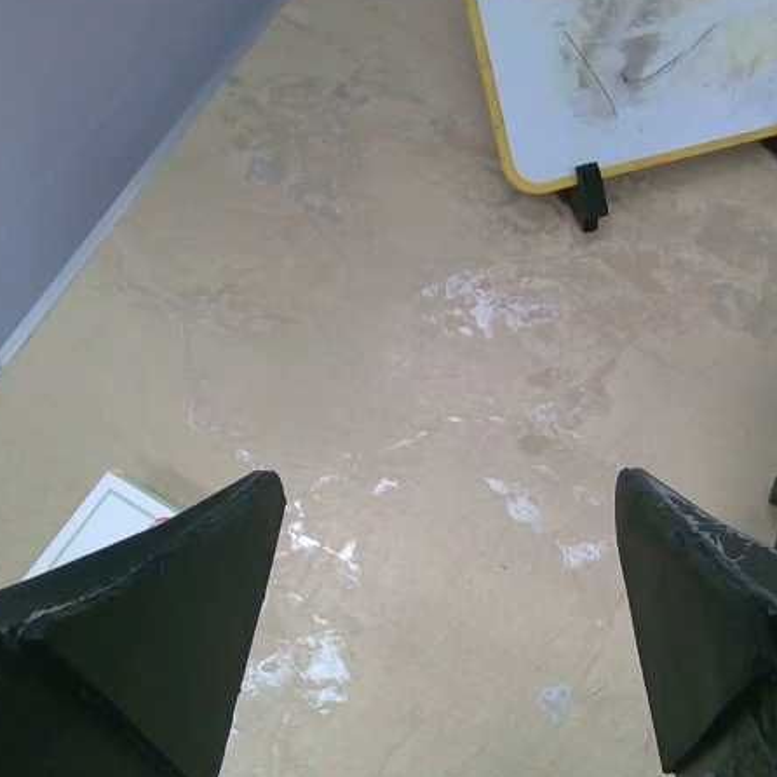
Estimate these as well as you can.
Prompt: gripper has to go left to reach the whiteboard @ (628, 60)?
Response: No.

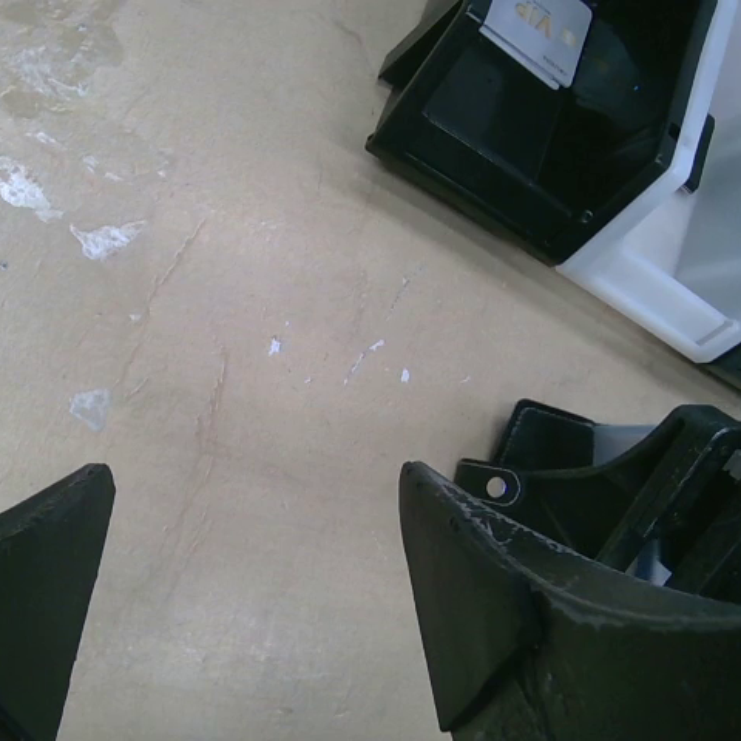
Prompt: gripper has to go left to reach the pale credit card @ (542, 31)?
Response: No.

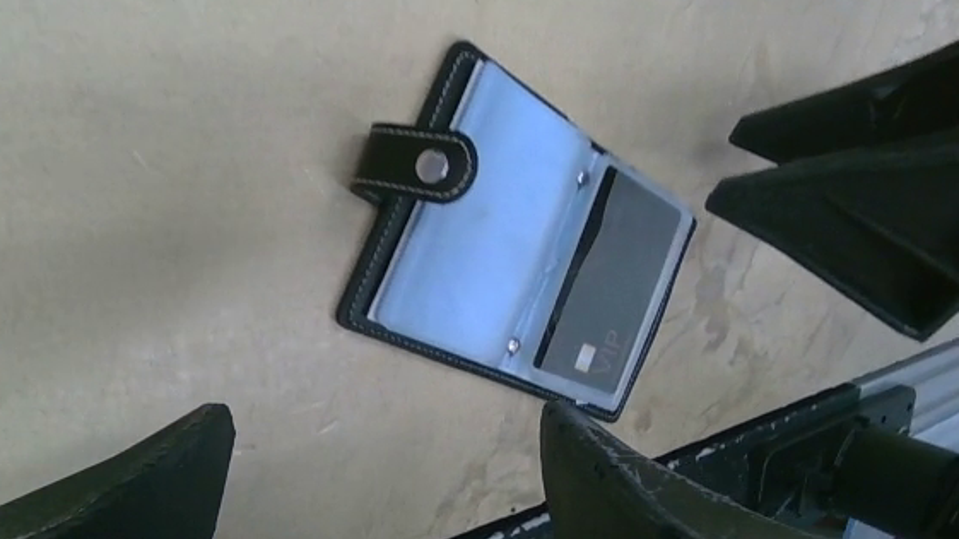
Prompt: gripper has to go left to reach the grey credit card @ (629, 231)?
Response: No.

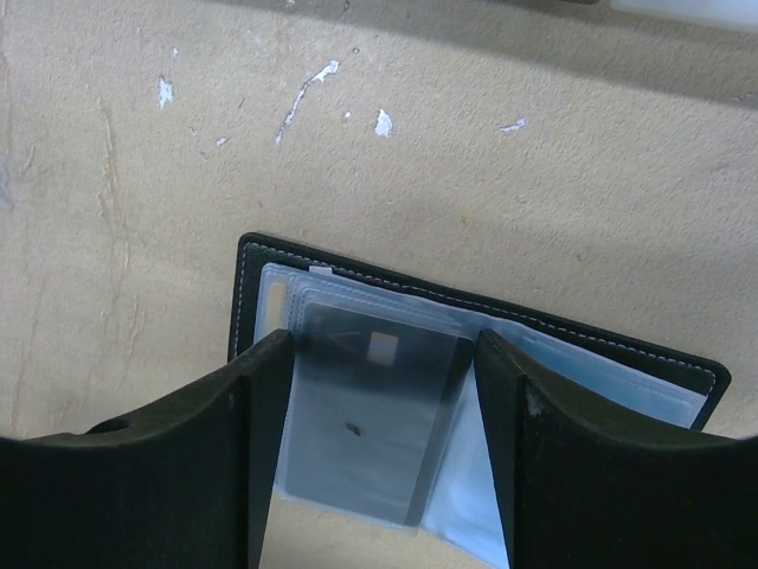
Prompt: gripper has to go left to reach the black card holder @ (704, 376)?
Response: No.

